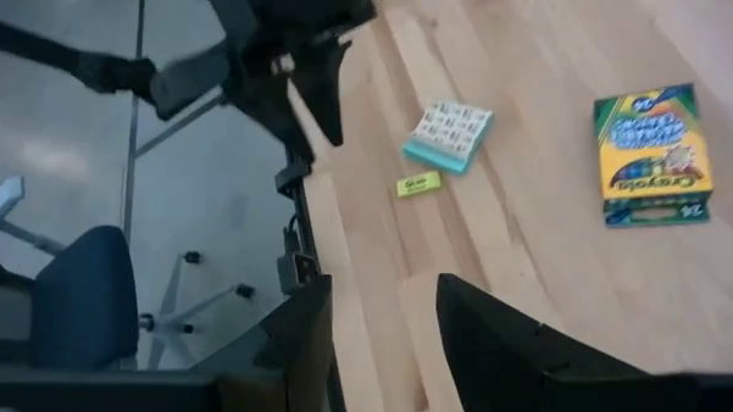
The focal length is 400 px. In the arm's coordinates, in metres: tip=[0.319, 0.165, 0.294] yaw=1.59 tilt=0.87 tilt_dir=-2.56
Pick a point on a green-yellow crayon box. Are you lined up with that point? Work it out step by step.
Green-yellow crayon box: at (653, 154)
Where the gripper would land if lowered vertically: (535, 339)
Offset right in the image ≈ 0.114 m
Offset up in the image ≈ 0.145 m
Image right, in the arm's axes = (cos(yaw), sin(yaw)) = (cos(1.59), sin(1.59)) = (-0.019, 1.000)
Image up, in the arm's axes = (-sin(yaw), cos(yaw)) = (-1.000, -0.019)
Move = offset right × image right + offset up × image up = 0.114 × (-0.019, 1.000) + 0.145 × (-1.000, -0.019) = (-0.147, 0.111) m
New position = tip + move = (0.319, 0.165) + (-0.147, 0.111) = (0.172, 0.276) m
Length of the move = √((-0.147)² + 0.111²) = 0.184 m
Lined up (within 0.02 m)? 0.184 ≥ 0.02, so no
